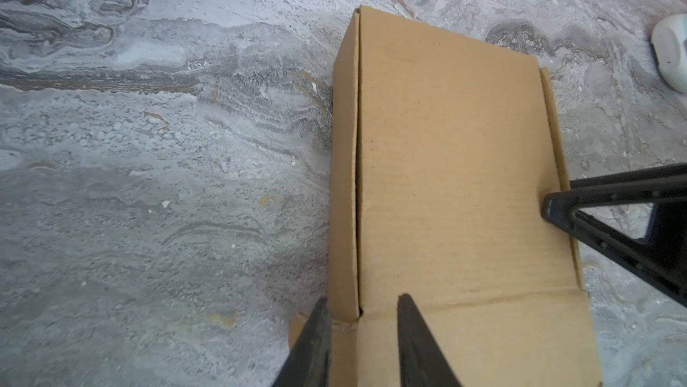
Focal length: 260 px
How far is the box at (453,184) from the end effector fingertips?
Around 83 millimeters
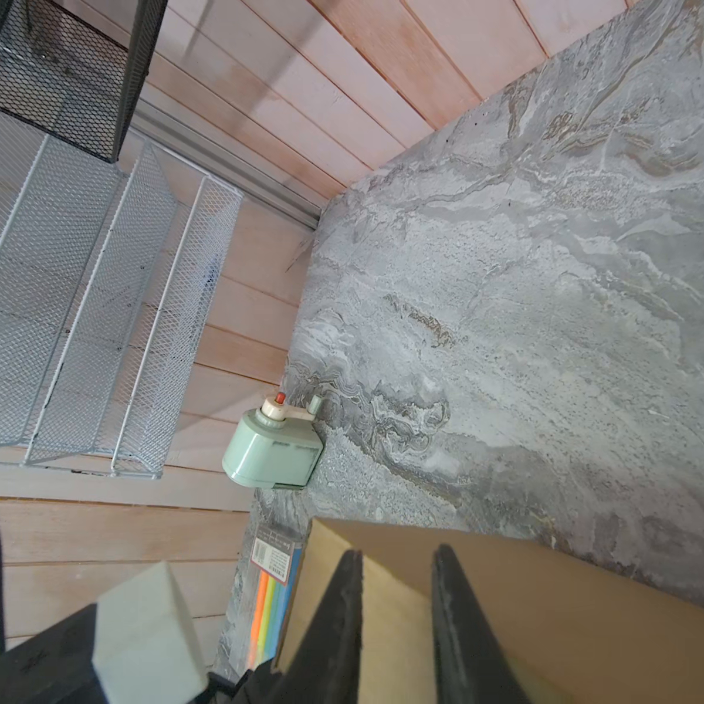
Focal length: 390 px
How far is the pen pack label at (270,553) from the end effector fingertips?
Around 394 millimeters
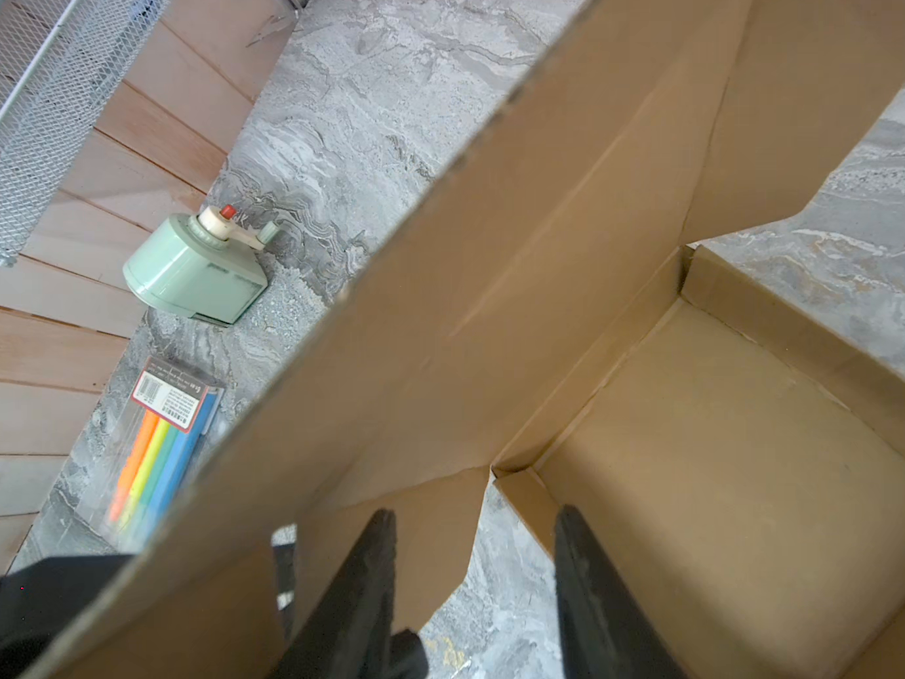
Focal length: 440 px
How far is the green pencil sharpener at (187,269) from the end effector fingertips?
Around 336 millimeters
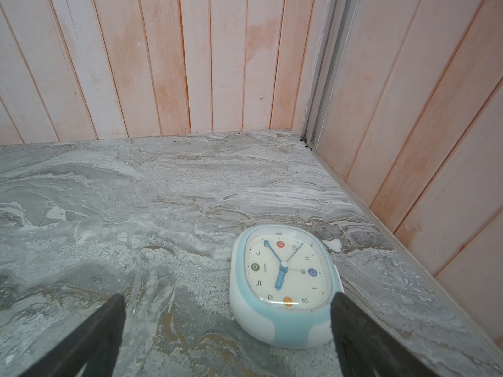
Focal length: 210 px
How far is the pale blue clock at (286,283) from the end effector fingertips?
Around 98 millimeters
